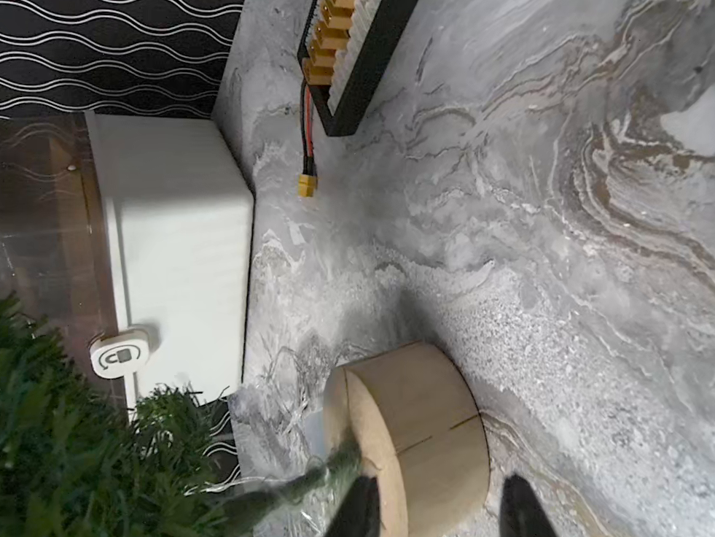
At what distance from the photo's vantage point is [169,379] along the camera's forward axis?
2.158 ft

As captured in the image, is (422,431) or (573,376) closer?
(573,376)

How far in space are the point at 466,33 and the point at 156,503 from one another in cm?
21.1

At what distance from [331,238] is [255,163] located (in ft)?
0.600

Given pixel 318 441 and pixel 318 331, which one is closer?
pixel 318 331

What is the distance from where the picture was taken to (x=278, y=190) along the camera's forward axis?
473mm

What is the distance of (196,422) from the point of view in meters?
0.227

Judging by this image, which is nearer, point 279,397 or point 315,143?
point 315,143

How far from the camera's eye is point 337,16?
26.7 cm

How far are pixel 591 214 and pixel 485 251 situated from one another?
64 mm

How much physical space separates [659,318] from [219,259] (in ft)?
1.608

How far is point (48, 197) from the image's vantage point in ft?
1.578

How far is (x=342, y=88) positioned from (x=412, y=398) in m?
0.168

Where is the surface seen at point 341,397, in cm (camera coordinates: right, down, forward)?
(-0.6, 6.0, 25.8)

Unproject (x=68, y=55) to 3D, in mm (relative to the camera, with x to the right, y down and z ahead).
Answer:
(-314, -224, 597)

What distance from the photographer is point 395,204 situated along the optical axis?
0.949 ft

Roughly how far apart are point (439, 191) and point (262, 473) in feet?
1.826

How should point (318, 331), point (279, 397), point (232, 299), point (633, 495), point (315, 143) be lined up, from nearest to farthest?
point (633, 495) < point (315, 143) < point (318, 331) < point (279, 397) < point (232, 299)

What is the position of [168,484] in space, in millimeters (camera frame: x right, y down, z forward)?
(-66, 72, 200)

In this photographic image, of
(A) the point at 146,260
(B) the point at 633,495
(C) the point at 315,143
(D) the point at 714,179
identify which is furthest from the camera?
(A) the point at 146,260

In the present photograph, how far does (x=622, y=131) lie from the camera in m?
0.149

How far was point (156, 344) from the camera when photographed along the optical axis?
0.618 m

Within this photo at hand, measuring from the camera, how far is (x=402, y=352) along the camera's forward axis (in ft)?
0.875
